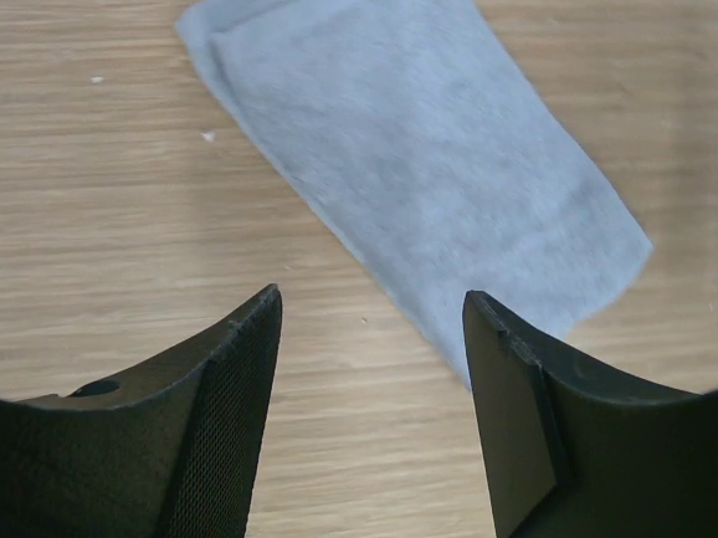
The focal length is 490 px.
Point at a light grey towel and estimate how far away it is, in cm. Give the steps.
Location: (370, 81)
Edges: (316, 213), (521, 72)
Span in pixels = √((521 − 316)² + (213 − 72)²) = 249 px
True span ≈ 14.0 cm
Depth = focal length × true span ÷ span in pixels = 490 × 14.0 ÷ 249 = 27.6 cm
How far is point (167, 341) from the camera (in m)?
0.27
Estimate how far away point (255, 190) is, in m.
0.27
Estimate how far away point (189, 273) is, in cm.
27.0
